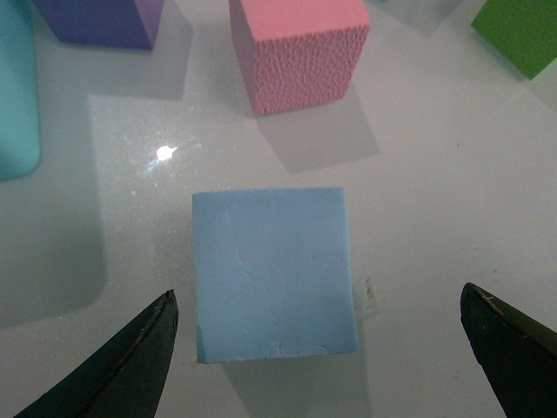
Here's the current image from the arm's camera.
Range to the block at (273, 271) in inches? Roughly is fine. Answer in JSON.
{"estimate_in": 5}
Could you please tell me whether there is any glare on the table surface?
Yes, there is a small bright spot of reflected light on the table.
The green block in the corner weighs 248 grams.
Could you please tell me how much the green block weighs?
The green block weighs 248 grams.
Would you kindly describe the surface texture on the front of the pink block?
Slightly bumpy or grainy
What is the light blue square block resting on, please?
A pale, shiny tabletop
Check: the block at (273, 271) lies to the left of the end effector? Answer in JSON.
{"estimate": true}
